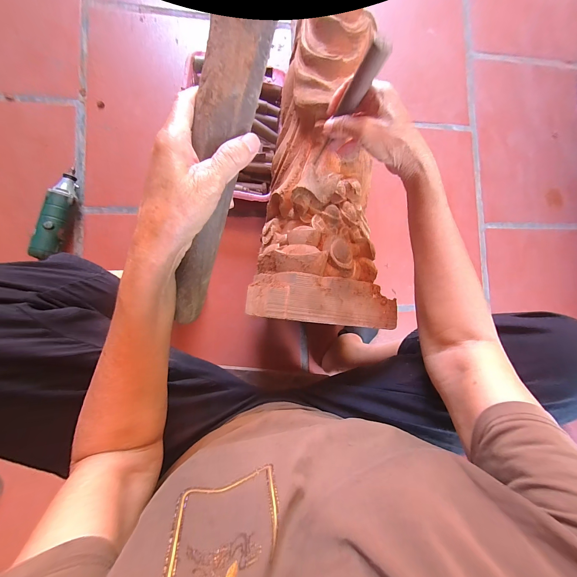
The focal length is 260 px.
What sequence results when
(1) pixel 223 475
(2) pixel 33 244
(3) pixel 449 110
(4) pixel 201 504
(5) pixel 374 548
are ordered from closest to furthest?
(5) pixel 374 548 → (4) pixel 201 504 → (1) pixel 223 475 → (2) pixel 33 244 → (3) pixel 449 110

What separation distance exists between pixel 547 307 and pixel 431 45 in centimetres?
86.7

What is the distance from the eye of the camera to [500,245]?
0.76 meters

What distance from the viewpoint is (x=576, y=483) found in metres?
0.16

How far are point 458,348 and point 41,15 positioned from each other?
3.701ft

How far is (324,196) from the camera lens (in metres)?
0.40

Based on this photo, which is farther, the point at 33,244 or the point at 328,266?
the point at 33,244

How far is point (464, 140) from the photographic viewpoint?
742 mm

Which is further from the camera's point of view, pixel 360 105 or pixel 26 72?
pixel 26 72

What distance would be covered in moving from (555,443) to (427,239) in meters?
0.20

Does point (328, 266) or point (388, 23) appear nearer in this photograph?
point (328, 266)

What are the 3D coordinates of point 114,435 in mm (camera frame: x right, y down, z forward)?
(-157, 133, 232)

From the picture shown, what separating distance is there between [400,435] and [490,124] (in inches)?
39.40

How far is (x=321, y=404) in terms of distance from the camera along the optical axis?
40.1 cm

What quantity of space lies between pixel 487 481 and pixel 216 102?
358mm

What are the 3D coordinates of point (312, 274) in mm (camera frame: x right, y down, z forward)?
(34, -20, 358)

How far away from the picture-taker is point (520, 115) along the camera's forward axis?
0.79 metres

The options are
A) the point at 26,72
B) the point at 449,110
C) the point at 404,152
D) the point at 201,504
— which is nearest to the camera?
the point at 201,504

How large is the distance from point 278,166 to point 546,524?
505 mm

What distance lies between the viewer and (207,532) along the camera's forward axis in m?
0.17

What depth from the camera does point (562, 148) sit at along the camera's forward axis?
79.7 cm

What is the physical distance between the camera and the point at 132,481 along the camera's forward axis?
22.6cm

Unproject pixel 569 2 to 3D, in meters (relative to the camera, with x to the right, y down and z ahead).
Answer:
(0.898, -0.913, 0.818)
